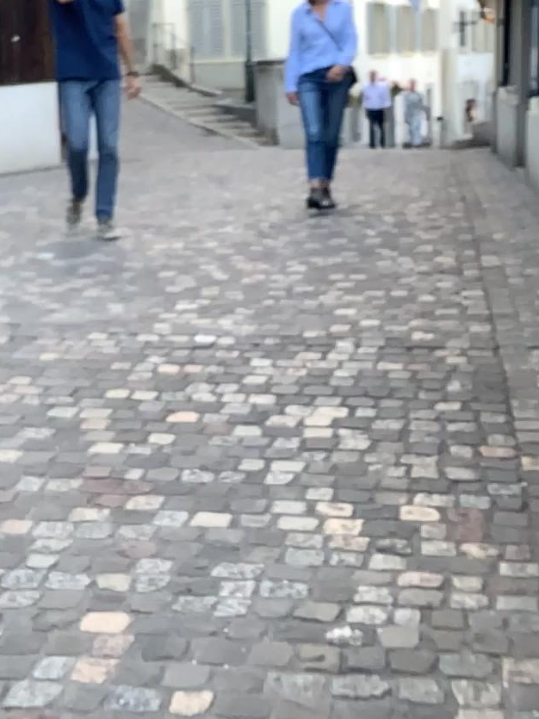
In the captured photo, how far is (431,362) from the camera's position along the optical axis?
4.86 m

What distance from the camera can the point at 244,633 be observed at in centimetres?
289

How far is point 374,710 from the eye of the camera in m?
2.58

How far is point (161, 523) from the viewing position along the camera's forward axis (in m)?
3.48

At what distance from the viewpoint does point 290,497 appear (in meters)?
3.62

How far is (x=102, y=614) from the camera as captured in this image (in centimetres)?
299
